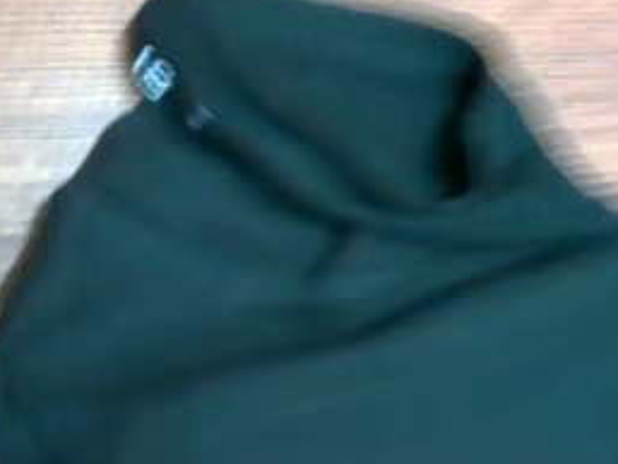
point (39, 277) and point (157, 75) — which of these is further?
point (157, 75)

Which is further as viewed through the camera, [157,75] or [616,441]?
[616,441]

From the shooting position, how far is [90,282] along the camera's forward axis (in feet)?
0.798

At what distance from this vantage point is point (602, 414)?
29.3 centimetres

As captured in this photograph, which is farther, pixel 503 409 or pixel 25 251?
pixel 503 409

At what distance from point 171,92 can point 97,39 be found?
0.031m

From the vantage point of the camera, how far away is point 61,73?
255mm

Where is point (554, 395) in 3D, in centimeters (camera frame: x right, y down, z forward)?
(8.1, 5.6, 28.9)

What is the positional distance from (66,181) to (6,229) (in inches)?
1.00

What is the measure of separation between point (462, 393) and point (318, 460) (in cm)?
5.5

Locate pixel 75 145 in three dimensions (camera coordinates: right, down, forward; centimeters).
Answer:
(-7.7, -2.9, 25.2)

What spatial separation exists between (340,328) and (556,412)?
8.1 centimetres

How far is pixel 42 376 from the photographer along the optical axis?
23.2 centimetres

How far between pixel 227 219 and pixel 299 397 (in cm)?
6.3

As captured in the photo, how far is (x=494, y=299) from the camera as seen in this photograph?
0.942 feet

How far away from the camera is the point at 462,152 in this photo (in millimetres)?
293

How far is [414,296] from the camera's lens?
279mm

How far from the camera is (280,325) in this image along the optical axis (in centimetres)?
26.1

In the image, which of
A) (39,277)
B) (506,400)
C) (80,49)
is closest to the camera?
(39,277)

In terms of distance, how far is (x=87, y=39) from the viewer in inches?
10.24

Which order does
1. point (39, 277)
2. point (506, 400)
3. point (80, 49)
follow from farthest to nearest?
point (506, 400) > point (80, 49) > point (39, 277)

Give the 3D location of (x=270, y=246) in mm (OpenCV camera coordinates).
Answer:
(-14, 5, 266)

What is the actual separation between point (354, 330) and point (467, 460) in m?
0.057
